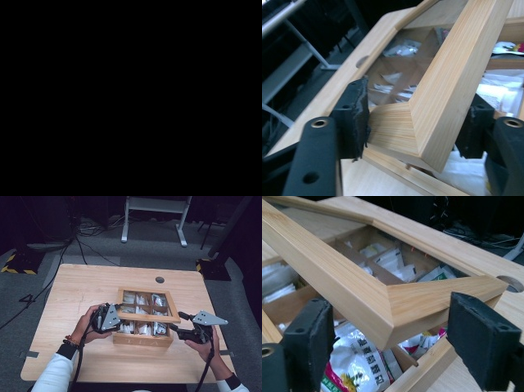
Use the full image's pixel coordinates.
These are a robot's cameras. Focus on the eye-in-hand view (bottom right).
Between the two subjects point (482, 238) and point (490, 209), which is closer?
point (490, 209)

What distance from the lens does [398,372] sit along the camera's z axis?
0.606 ft

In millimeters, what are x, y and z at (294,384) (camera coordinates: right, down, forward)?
(-32, 30, 66)

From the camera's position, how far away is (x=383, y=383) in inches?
6.95

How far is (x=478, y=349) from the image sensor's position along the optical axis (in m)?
0.077

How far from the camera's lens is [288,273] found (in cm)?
25.3

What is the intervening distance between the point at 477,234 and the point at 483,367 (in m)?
1.893

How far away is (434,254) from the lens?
0.297 m

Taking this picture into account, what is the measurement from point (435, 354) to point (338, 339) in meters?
0.082

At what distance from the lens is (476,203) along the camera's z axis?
1.786 metres

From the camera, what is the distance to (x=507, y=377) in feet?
0.240

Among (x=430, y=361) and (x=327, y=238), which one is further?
(x=327, y=238)

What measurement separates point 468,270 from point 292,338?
0.816ft

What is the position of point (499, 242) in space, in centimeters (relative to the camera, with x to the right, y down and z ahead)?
(93.0, -45.4, 193.8)

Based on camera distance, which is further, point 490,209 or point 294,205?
point 490,209

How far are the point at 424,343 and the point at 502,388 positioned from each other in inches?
4.97

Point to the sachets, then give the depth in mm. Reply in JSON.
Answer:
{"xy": [356, 363], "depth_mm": 177}

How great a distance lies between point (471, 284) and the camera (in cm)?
19.7
